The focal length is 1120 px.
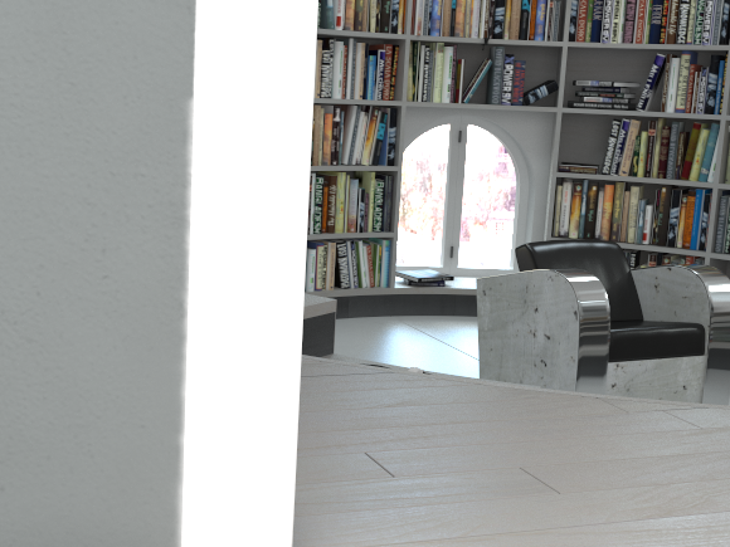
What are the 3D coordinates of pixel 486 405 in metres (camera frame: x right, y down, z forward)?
(0.26, 0.28, 2.40)

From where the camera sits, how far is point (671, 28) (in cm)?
650

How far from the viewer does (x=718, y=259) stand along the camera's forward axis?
21.8 ft

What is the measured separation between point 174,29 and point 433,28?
17.6ft

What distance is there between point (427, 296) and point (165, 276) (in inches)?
215

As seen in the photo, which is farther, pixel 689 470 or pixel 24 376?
pixel 689 470

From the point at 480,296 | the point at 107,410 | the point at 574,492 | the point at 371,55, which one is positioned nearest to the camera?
the point at 107,410

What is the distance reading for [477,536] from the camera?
169 centimetres

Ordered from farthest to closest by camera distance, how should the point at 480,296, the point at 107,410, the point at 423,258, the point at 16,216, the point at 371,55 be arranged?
the point at 423,258
the point at 371,55
the point at 480,296
the point at 107,410
the point at 16,216

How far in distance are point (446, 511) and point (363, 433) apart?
0.40 meters

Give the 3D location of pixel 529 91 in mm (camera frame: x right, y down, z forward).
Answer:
(982, -1098, 6851)

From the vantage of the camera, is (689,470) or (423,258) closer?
(689,470)

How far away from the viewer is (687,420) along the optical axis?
239 centimetres

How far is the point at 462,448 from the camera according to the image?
6.89 feet

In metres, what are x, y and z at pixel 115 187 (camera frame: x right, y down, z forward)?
(-0.31, -0.11, 1.36)

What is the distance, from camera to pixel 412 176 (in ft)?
110

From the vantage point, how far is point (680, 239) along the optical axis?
664 cm

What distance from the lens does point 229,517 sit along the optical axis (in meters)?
1.50

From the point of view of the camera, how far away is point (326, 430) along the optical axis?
2.15m

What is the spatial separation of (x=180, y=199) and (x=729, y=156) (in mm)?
5567

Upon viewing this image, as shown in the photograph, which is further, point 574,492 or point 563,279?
point 563,279

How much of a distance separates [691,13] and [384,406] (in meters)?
4.81

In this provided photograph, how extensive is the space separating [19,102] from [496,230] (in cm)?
3331
